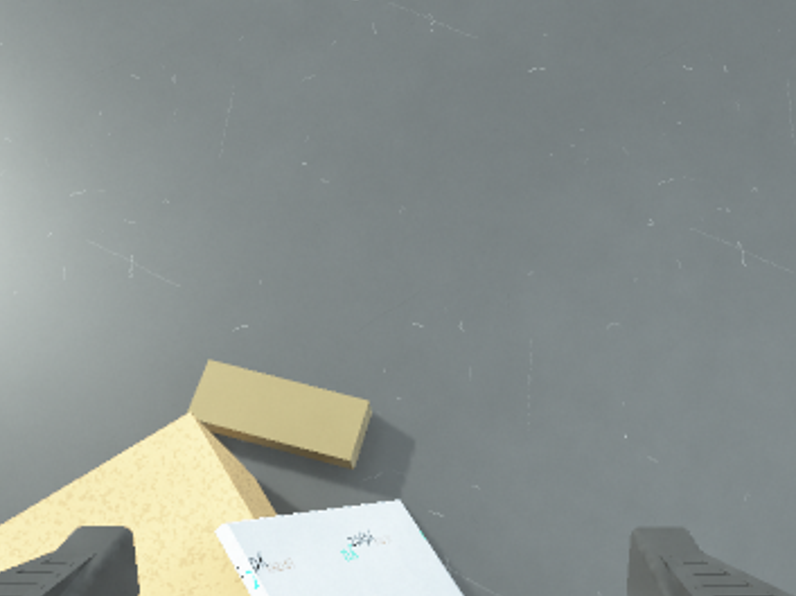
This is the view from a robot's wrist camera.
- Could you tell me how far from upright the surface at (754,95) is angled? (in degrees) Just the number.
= 90
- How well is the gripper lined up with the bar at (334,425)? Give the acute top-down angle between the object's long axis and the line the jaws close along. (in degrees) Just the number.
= 15
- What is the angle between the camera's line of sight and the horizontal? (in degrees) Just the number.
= 64
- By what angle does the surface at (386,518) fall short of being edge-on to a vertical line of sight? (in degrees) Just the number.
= 25
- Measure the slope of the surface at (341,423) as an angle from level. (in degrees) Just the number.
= 0
